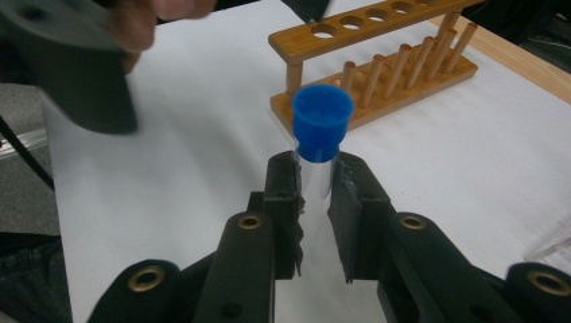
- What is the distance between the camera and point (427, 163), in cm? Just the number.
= 27
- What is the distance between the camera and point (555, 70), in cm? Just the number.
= 39
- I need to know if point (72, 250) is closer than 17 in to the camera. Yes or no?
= Yes.
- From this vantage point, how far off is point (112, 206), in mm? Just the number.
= 239
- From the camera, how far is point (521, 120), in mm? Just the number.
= 307
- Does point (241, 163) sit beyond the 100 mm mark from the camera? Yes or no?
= Yes.
